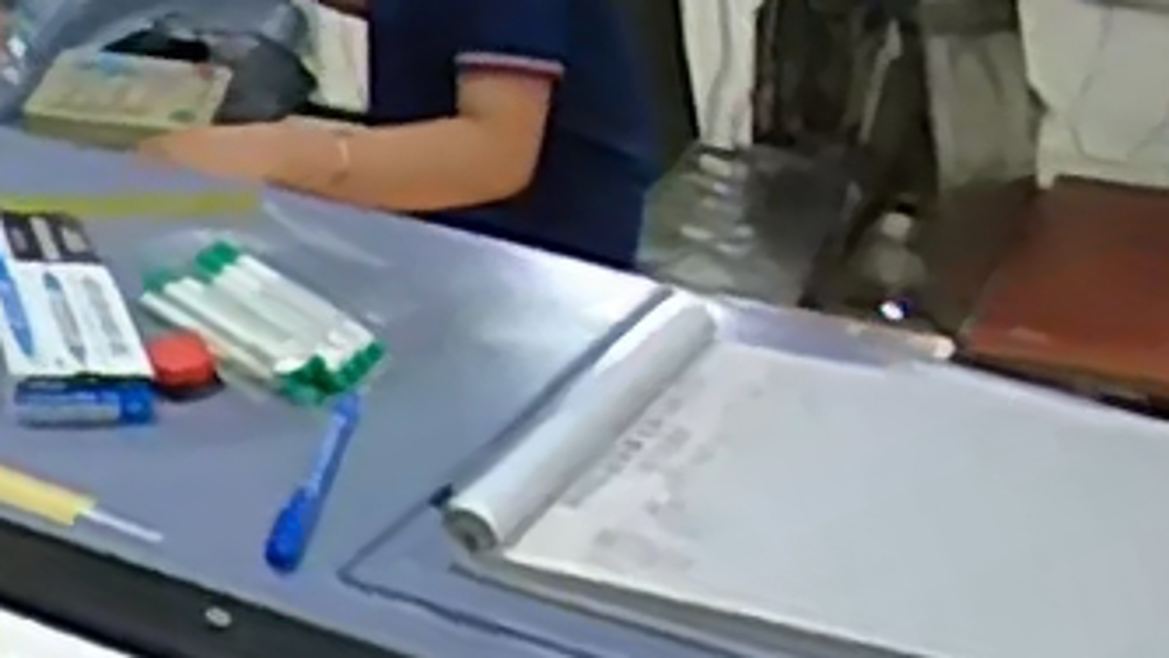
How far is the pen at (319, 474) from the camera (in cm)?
82.1
